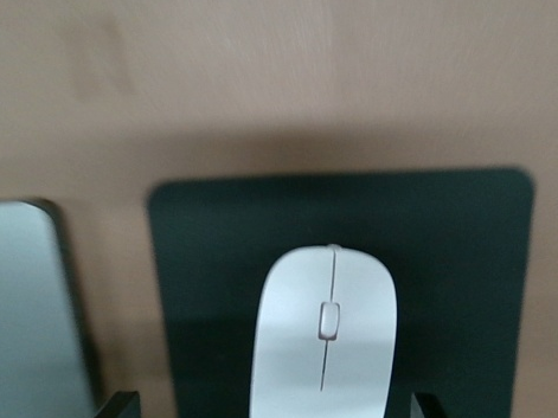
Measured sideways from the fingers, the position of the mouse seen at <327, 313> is 2.0 centimeters right.
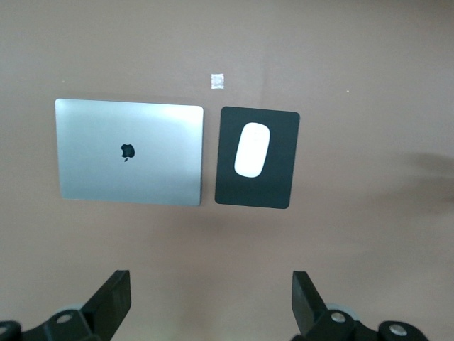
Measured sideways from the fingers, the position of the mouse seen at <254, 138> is 6.2 centimeters right.
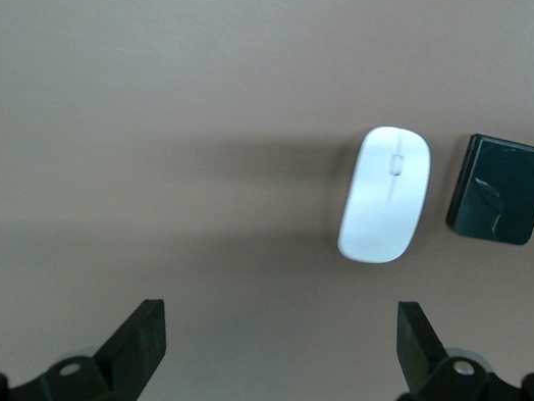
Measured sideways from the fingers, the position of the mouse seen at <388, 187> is 7.6 centimeters right.
